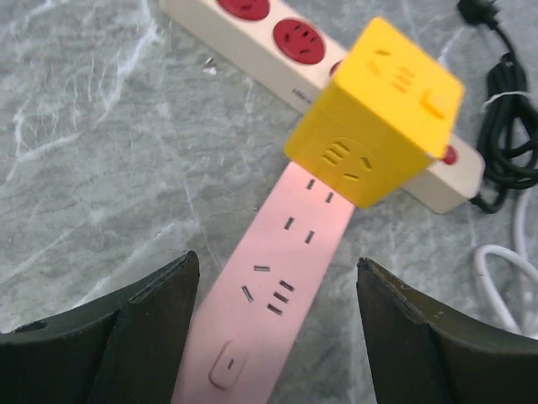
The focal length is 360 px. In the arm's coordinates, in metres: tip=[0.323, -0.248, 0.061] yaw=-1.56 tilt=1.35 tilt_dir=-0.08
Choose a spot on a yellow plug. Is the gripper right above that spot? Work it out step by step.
Yellow plug: at (380, 122)
Where the gripper would land: (263, 276)
Error right in the picture ≈ 0.030 m
Error up in the picture ≈ 0.055 m
Picture right, in the arm's axes = (cos(yaw), sin(yaw)) = (cos(-1.56), sin(-1.56)) = (0.011, -1.000)
Picture up, in the arm's axes = (-sin(yaw), cos(yaw)) = (1.000, 0.011)
Move = error right · picture right + error up · picture up = 0.030 · (0.011, -1.000) + 0.055 · (1.000, 0.011) = (0.055, -0.029) m
Goal = tip + move = (0.323, -0.248) + (0.055, -0.029) = (0.378, -0.277) m
Length of the move = √(0.055² + (-0.029)²) = 0.062 m
Lined up (within 0.02 m)? 0.062 ≥ 0.02, so no
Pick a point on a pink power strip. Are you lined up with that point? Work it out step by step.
Pink power strip: at (247, 324)
Where the gripper would land: (263, 276)
Error right in the picture ≈ -0.006 m
Error up in the picture ≈ -0.023 m
Picture right, in the arm's axes = (cos(yaw), sin(yaw)) = (cos(-1.56), sin(-1.56)) = (0.011, -1.000)
Picture up, in the arm's axes = (-sin(yaw), cos(yaw)) = (1.000, 0.011)
Move = error right · picture right + error up · picture up = -0.006 · (0.011, -1.000) + (-0.023) · (1.000, 0.011) = (-0.023, 0.006) m
Goal = tip + move = (0.323, -0.248) + (-0.023, 0.006) = (0.300, -0.242) m
Length of the move = √((-0.023)² + 0.006²) = 0.024 m
Lined up (within 0.02 m)? 0.024 ≥ 0.02, so no
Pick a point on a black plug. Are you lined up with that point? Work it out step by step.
Black plug: at (478, 13)
Where the gripper would land: (263, 276)
Error right in the picture ≈ 0.220 m
Error up in the picture ≈ 0.316 m
Picture right, in the arm's axes = (cos(yaw), sin(yaw)) = (cos(-1.56), sin(-1.56)) = (0.011, -1.000)
Picture up, in the arm's axes = (-sin(yaw), cos(yaw)) = (1.000, 0.011)
Move = error right · picture right + error up · picture up = 0.220 · (0.011, -1.000) + 0.316 · (1.000, 0.011) = (0.318, -0.217) m
Goal = tip + move = (0.323, -0.248) + (0.318, -0.217) = (0.641, -0.465) m
Length of the move = √(0.318² + (-0.217)²) = 0.385 m
Lined up (within 0.02 m)? 0.385 ≥ 0.02, so no
